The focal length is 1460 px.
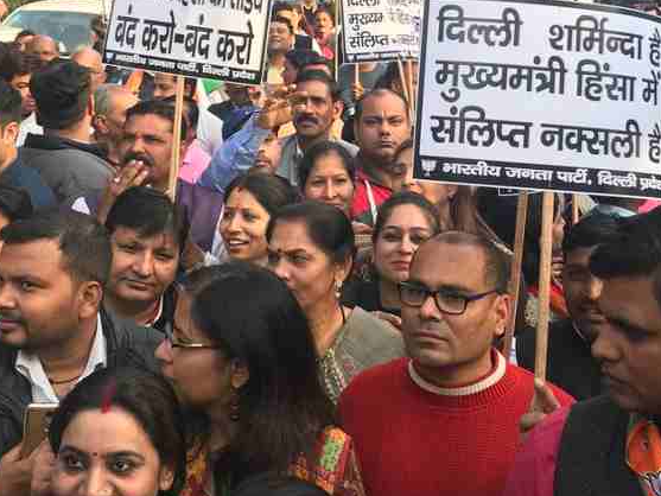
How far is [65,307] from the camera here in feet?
14.4

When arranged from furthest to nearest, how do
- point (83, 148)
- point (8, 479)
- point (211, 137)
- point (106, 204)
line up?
point (211, 137)
point (83, 148)
point (106, 204)
point (8, 479)

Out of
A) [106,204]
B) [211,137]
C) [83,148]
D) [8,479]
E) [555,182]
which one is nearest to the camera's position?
[8,479]

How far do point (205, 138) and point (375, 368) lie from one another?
222 inches

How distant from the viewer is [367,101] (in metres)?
8.38

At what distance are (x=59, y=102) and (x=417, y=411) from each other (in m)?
4.42

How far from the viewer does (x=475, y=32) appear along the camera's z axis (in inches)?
190

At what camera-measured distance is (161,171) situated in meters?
7.43

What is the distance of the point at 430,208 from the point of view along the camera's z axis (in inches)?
230

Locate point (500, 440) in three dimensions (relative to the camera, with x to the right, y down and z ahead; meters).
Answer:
(0.46, 0.52, 3.92)

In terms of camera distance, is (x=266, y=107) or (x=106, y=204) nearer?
(x=106, y=204)

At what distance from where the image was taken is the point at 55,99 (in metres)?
7.87

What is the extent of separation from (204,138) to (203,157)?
1.20m

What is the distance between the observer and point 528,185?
4.75m

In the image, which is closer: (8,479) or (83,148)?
(8,479)

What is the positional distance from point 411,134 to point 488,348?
425cm

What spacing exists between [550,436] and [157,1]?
5186 mm

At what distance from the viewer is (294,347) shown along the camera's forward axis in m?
3.89

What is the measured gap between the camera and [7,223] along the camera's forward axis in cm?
525

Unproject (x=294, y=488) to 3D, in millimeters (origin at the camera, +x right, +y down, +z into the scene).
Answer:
(-82, 555, 3372)

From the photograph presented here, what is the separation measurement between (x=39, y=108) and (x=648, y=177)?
4.17 metres

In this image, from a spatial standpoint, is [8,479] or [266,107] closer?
[8,479]

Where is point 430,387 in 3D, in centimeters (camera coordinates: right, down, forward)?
(28, 39, 405)
